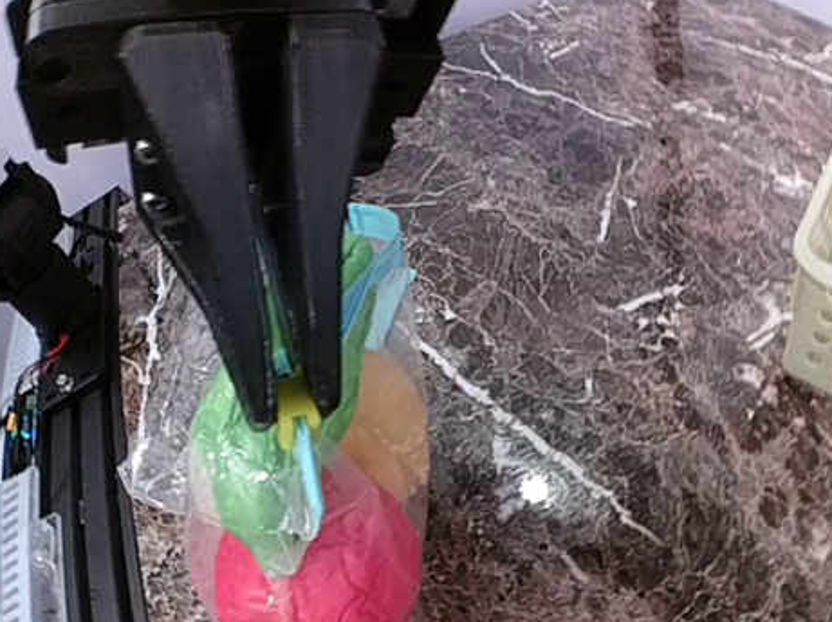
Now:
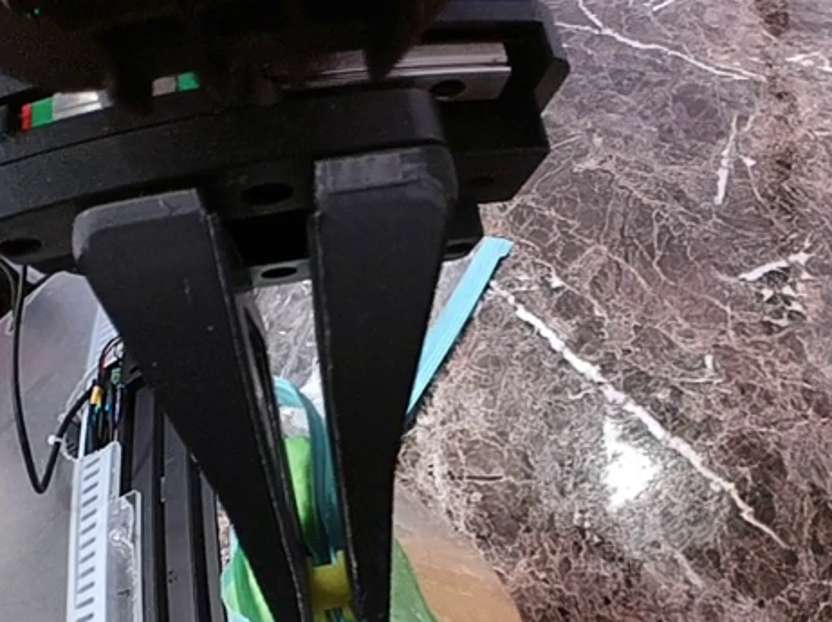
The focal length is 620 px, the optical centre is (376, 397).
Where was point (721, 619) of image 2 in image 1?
[606, 609]
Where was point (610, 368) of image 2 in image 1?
[499, 392]
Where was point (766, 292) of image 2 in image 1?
[642, 322]
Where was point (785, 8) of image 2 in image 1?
[675, 57]
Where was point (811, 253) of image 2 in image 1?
[684, 285]
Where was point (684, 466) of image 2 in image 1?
[567, 477]
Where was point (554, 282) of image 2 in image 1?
[448, 314]
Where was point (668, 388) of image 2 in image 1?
[552, 409]
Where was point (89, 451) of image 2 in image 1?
[7, 476]
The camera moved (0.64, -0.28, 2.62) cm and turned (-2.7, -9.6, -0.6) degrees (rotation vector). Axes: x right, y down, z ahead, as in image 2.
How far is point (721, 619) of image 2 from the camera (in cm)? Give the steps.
Same point in image 1: (606, 609)
Lens distortion: too large to triangulate
Depth by eye ≈ 19.0 cm
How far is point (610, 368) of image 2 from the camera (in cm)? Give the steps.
Same point in image 1: (499, 392)
Lens distortion: too large to triangulate
Depth by eye ≈ 26.7 cm
